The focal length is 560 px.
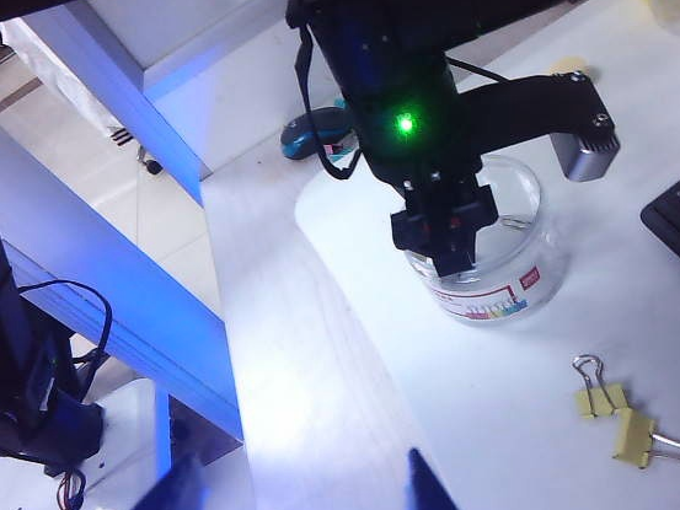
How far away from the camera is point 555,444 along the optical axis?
31.5 centimetres

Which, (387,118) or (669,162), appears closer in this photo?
(387,118)

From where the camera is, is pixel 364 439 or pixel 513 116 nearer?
pixel 513 116

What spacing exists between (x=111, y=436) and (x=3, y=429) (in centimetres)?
10.8

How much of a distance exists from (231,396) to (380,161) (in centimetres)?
83.1

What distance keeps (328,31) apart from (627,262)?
24.2 centimetres

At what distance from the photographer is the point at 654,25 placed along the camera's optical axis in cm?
47.9

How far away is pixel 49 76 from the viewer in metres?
2.567

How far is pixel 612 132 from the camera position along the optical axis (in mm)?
276

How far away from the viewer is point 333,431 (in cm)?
45.6

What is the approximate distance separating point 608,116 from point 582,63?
0.757 ft

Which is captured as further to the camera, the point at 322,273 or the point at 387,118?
the point at 322,273

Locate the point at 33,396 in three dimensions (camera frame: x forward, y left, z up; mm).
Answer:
(465, 246, -114)

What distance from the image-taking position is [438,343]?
15.40 inches

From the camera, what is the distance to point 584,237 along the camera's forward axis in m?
0.384

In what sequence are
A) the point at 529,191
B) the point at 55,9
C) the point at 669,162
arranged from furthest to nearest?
1. the point at 55,9
2. the point at 669,162
3. the point at 529,191

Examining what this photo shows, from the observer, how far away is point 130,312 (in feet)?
2.818

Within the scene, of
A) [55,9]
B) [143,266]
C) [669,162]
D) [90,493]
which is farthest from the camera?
[143,266]

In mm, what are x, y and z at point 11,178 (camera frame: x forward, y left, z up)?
(719, 412, 96)

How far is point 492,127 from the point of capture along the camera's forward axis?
0.282 meters

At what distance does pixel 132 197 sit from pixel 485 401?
2.458 m

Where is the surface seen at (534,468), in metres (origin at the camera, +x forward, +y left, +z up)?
(0.313, -0.109, -0.119)

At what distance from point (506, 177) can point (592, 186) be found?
0.087m
